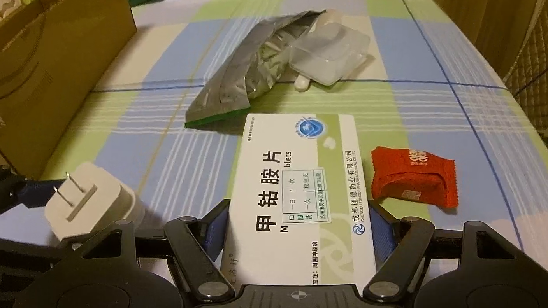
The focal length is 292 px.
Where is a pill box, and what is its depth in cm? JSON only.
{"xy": [299, 196], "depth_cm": 13.3}
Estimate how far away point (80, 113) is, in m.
0.289
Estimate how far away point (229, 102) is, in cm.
23.6
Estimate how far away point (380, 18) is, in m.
0.419
